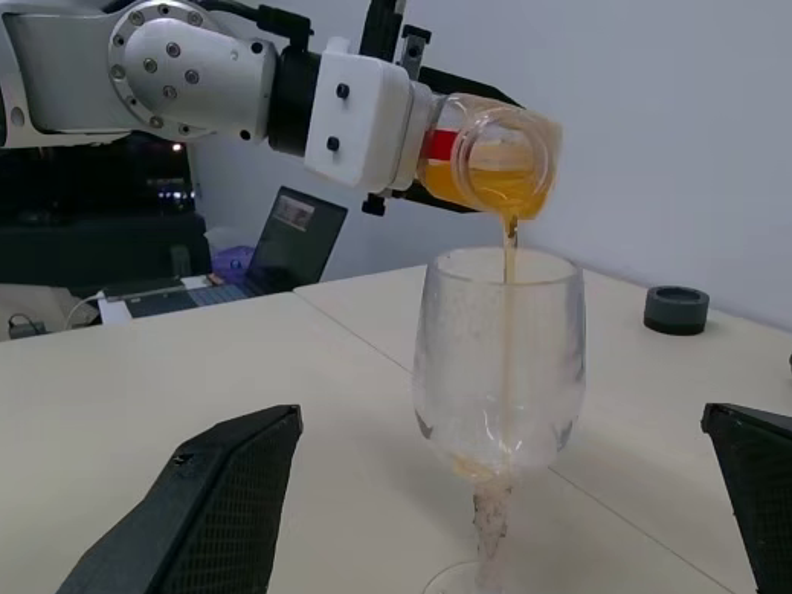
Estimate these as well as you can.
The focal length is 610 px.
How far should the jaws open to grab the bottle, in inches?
2.2
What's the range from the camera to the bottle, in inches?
9.2
